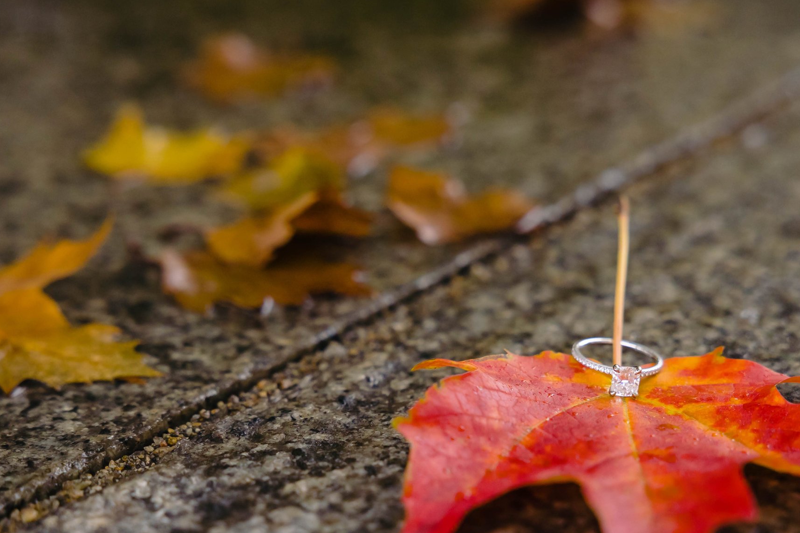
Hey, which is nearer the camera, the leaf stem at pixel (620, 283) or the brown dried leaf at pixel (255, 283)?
The leaf stem
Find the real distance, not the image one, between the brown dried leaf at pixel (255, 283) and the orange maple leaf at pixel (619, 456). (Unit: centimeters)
13.8 centimeters
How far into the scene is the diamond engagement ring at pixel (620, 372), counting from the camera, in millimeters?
250 millimeters
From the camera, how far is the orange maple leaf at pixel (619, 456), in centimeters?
22.8 centimeters
